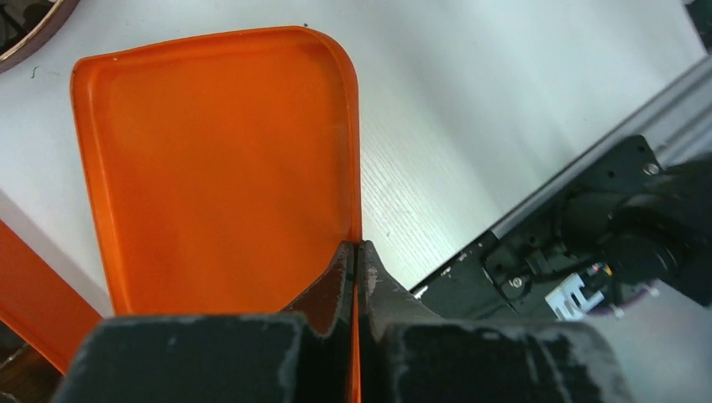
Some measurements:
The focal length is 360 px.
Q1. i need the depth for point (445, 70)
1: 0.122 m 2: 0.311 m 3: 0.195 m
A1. 2: 0.311 m

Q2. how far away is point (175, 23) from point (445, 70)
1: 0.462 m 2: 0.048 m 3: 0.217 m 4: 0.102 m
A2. 3: 0.217 m

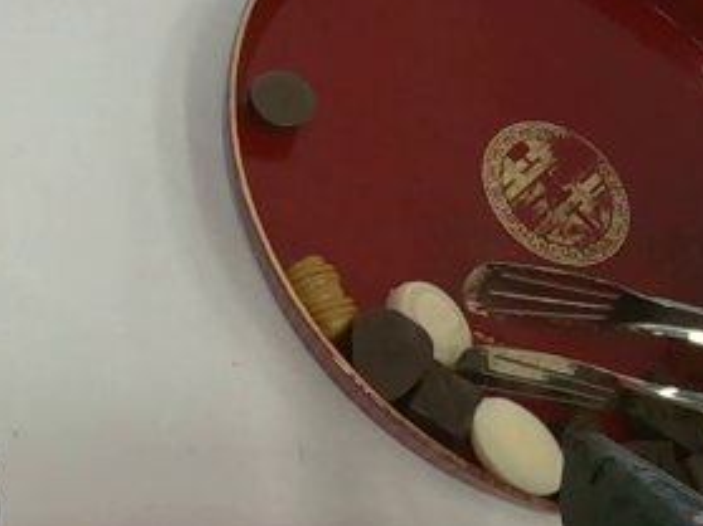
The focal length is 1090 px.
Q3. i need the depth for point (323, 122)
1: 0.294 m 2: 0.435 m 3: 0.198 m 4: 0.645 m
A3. 2: 0.435 m

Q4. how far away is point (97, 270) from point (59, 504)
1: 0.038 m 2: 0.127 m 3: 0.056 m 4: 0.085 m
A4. 4: 0.085 m

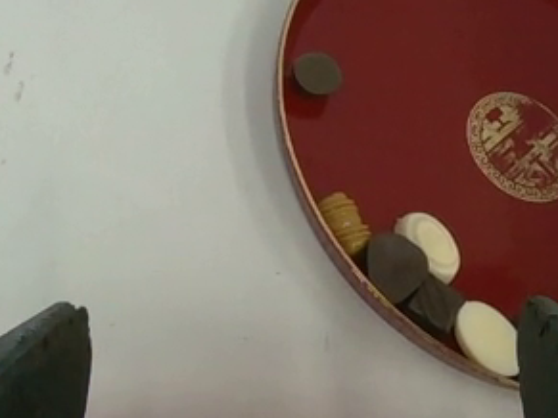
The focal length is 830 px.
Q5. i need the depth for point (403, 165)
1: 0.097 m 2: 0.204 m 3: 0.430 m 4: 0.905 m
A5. 3: 0.430 m

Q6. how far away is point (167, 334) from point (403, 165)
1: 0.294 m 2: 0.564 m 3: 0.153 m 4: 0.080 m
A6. 3: 0.153 m

